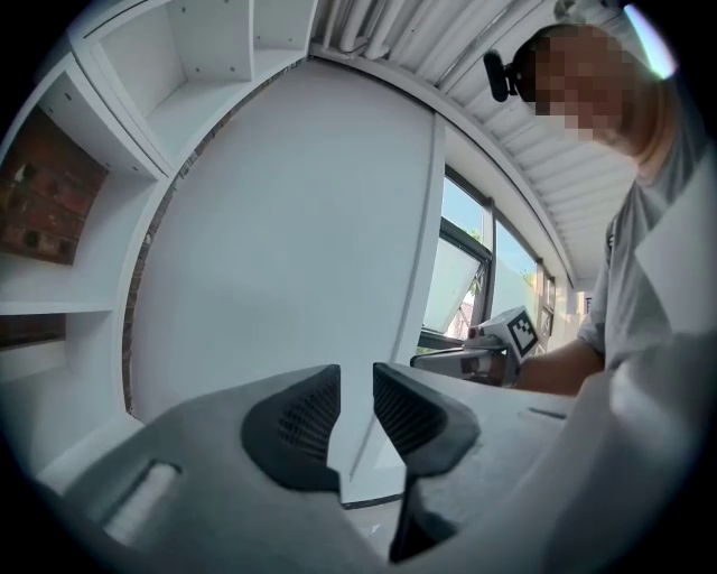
Guess how far pixel (x=244, y=211) is from the lens.
(a) 30 inches
(b) 20 inches

(b) 20 inches

Pixel (x=353, y=338) from pixel (x=244, y=211), distance?
(a) 24 inches
(b) 86 inches
(c) 45 inches

(a) 24 inches

If I'm looking through this camera, how far away is pixel (x=485, y=244)?
(a) 53 inches
(b) 112 inches
(c) 25 inches
(d) 12 inches

(a) 53 inches

How far is pixel (x=353, y=338) from where the picture was taken?
(a) 24 inches
(b) 50 inches
(c) 104 inches

(a) 24 inches

